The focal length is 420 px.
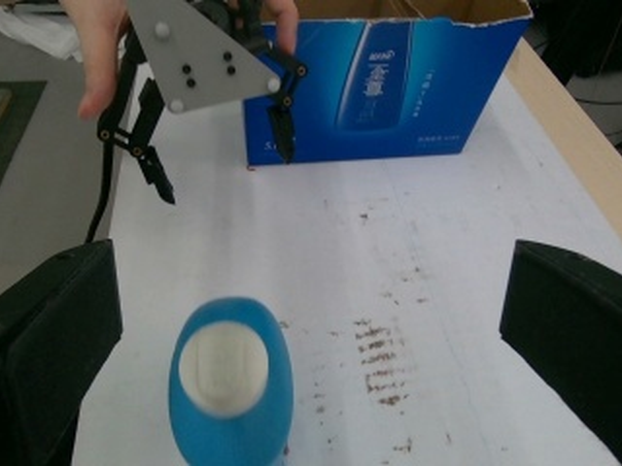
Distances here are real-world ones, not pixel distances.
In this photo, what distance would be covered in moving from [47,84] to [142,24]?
1.714 meters

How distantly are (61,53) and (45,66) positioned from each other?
0.278 feet

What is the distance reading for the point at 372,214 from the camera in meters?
0.442

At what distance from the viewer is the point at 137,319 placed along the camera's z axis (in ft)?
1.164

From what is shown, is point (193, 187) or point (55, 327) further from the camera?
point (193, 187)

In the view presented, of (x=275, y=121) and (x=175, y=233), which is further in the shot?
(x=175, y=233)

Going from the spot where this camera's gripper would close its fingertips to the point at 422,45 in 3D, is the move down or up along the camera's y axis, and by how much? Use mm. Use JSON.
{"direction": "up", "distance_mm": 170}

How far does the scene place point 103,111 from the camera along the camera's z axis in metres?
0.251

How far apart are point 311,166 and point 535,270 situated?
397 millimetres

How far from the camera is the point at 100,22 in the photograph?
0.726 ft

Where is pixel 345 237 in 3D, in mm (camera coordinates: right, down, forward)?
(32, 5, 422)

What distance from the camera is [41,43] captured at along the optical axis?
1647mm

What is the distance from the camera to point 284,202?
0.442 metres

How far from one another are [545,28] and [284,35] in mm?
1897

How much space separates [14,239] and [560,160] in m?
1.308

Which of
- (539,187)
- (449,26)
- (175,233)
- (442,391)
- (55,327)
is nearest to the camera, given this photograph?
(55,327)

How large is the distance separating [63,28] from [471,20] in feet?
5.844

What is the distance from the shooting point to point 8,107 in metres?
1.454

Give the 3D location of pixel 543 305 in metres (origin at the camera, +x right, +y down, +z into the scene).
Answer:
(0.046, 0.014, 0.088)

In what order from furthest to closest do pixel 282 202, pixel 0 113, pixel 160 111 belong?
1. pixel 0 113
2. pixel 282 202
3. pixel 160 111

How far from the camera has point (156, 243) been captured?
40.1cm

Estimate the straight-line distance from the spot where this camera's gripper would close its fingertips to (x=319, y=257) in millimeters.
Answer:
294

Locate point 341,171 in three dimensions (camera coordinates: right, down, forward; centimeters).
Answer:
(3.2, -6.8, 47.4)

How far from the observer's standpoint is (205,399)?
14.2cm

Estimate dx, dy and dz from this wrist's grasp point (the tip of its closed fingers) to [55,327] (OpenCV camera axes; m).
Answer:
(-0.040, 0.009, -0.047)

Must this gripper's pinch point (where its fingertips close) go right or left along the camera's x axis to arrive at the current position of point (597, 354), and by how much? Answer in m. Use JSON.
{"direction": "right", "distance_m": 0.050}

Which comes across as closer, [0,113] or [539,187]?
[539,187]
